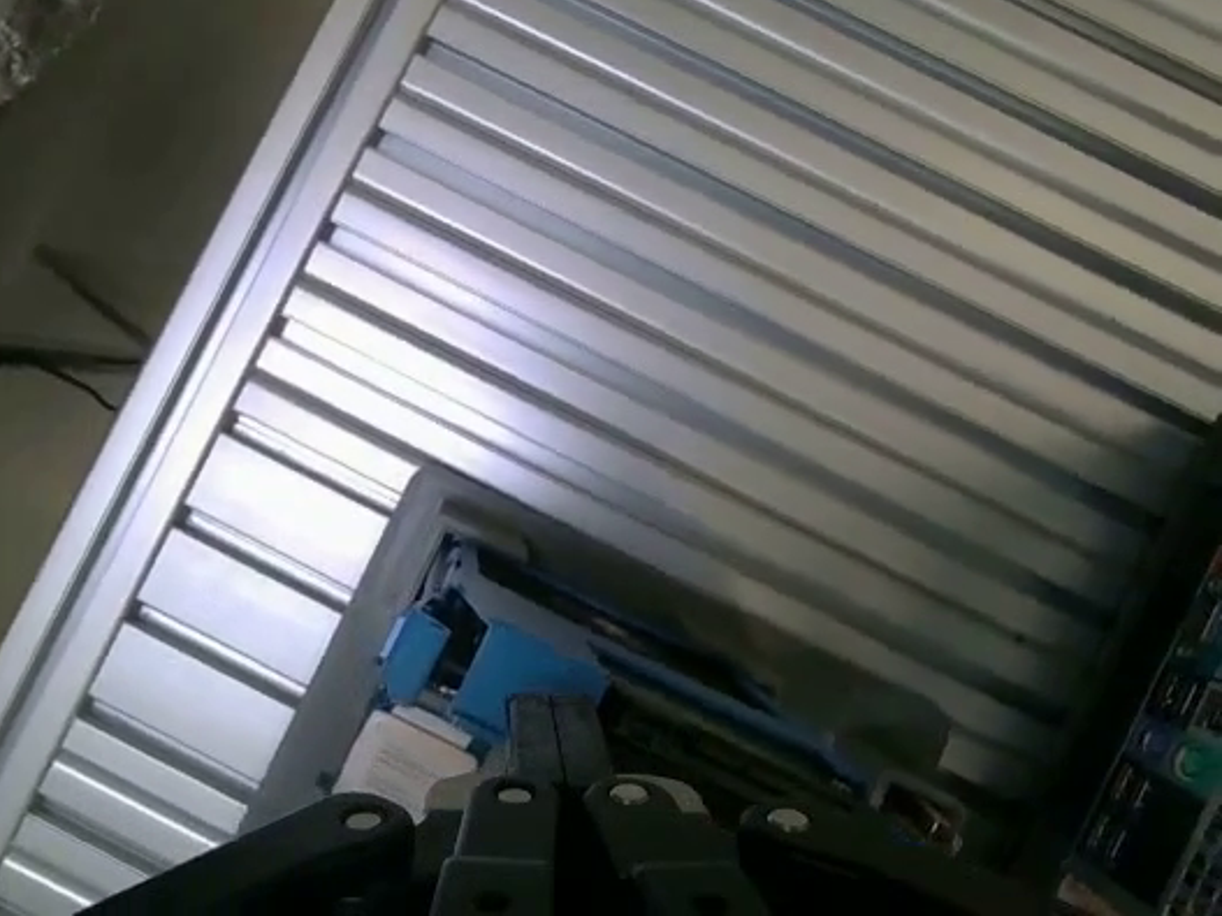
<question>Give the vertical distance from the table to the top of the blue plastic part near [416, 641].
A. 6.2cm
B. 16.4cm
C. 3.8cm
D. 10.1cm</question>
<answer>B</answer>
